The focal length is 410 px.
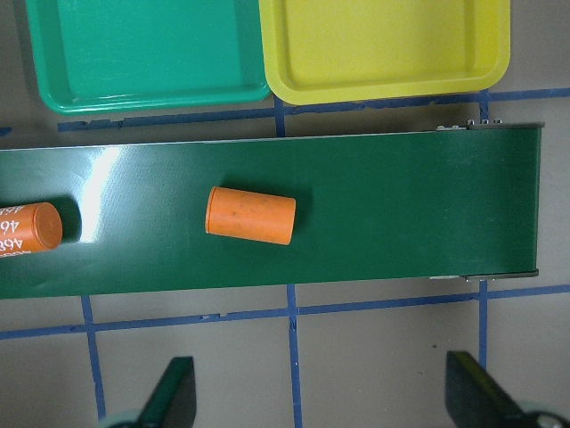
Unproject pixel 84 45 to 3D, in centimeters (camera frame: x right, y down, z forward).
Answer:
(-22.1, -18.4, 44.9)

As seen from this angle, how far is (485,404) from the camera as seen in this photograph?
115mm

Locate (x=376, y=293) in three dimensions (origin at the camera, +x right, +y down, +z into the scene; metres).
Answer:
(0.110, 0.098, 0.509)

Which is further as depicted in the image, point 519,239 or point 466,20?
point 466,20

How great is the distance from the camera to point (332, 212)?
1.374ft

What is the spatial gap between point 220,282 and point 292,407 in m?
0.220

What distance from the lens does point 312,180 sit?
16.29 inches

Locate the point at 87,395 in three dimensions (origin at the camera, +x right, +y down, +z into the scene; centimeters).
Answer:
(-24.9, 22.7, 51.6)

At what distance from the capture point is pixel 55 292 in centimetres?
42.1

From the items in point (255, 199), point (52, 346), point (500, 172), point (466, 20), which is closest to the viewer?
point (255, 199)

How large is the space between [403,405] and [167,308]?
1.064 ft

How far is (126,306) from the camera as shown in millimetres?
499

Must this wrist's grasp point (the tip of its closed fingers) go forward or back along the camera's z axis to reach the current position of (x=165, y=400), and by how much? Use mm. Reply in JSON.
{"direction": "back", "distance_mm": 44}

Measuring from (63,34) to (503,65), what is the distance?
0.474 m

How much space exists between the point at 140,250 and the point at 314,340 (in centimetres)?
23.9

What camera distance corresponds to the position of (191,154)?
406mm

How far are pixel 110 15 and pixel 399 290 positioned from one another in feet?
1.490

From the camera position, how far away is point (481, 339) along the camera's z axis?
52.4cm

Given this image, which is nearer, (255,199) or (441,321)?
(255,199)

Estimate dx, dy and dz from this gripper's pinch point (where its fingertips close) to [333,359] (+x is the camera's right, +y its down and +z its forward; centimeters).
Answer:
(4.7, 12.5, 36.0)

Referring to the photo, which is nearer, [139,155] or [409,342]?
[139,155]

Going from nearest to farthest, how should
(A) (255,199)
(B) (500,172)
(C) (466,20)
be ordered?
(A) (255,199) → (B) (500,172) → (C) (466,20)

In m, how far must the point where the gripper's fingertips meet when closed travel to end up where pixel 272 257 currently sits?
0.265

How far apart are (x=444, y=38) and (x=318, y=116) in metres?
0.164

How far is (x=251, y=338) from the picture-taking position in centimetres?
51.2

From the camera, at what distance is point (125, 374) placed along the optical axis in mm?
514

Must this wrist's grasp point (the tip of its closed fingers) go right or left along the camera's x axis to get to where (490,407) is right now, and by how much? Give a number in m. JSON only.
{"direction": "right", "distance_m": 0.044}
